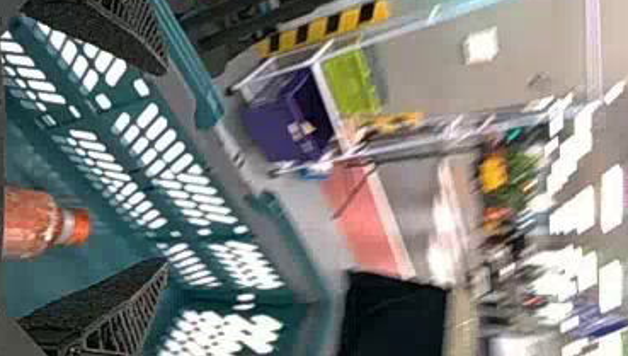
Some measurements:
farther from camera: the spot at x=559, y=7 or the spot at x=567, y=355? spot at x=567, y=355
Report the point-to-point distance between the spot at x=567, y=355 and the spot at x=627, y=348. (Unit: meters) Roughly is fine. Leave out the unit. 0.5
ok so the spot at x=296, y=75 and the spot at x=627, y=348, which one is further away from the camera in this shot spot at x=627, y=348
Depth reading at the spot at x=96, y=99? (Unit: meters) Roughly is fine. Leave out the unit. 0.3
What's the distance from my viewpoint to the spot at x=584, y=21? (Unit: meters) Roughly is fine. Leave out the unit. 1.6
